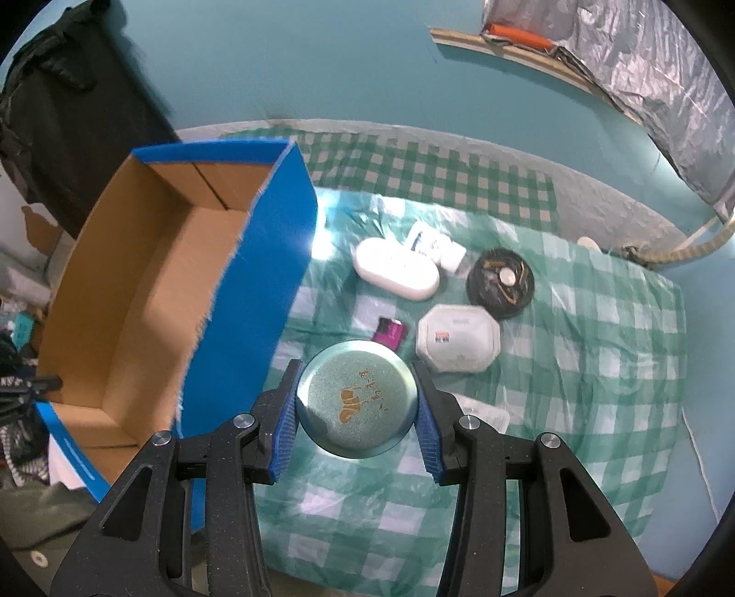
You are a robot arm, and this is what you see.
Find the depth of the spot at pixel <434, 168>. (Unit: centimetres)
~69.4 centimeters
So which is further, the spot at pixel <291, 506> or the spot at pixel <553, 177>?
The spot at pixel <553, 177>
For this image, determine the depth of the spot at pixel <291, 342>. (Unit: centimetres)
~23.9 centimeters
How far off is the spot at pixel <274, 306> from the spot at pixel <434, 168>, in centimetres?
~65.9 centimeters
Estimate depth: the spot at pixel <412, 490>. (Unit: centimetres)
~18.7 centimeters
